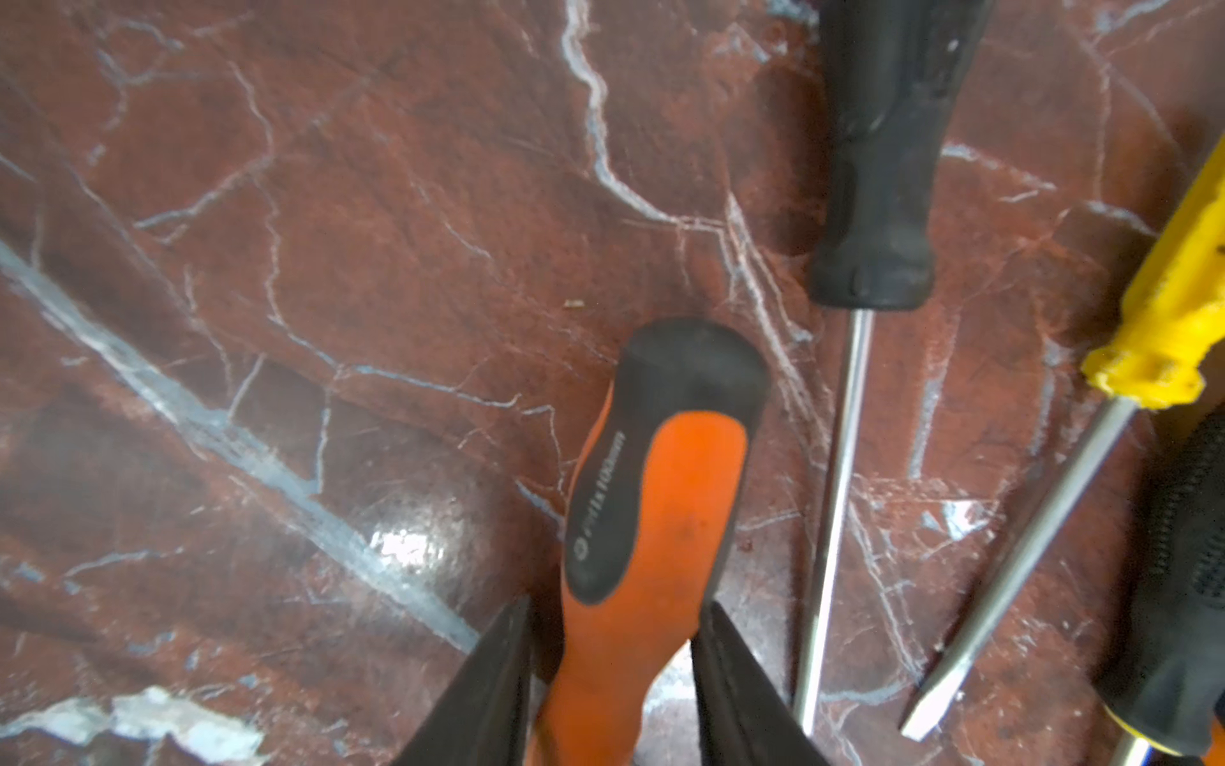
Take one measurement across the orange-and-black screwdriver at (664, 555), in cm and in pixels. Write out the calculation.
True span: about 2.8 cm
Edge pixels: (565, 529), (719, 570)
Span in the image = sqrt((719 - 565)^2 + (570 - 529)^2) = 159 px
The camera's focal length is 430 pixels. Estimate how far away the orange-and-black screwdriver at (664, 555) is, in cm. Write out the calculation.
Depth = focal length * true span / span in the image = 430 * 2.8 / 159 = 7.6 cm
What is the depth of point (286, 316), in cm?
8.4
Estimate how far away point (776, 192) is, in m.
0.090
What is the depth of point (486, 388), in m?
0.090
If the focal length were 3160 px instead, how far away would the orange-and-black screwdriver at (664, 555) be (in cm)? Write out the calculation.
Depth = focal length * true span / span in the image = 3160 * 2.8 / 159 = 55.6 cm
